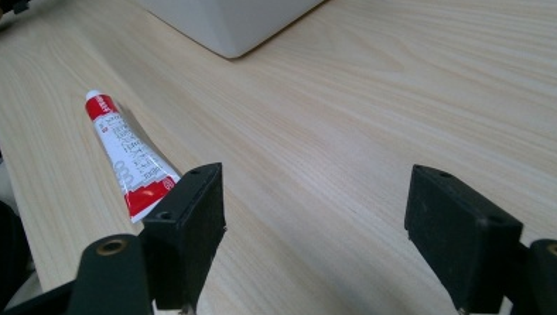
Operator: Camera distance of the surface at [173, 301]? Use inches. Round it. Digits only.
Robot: 3
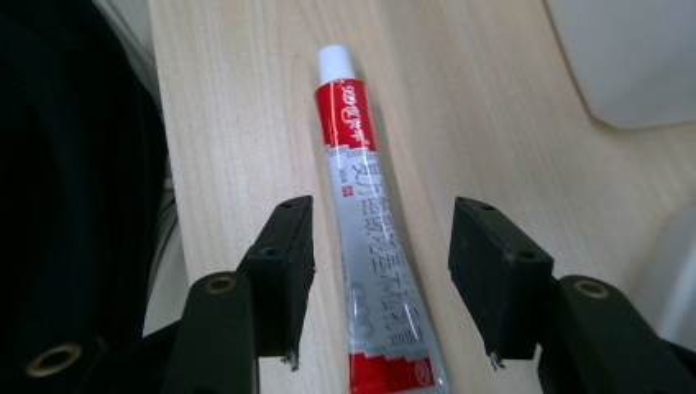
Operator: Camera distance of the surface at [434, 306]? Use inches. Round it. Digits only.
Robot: 5
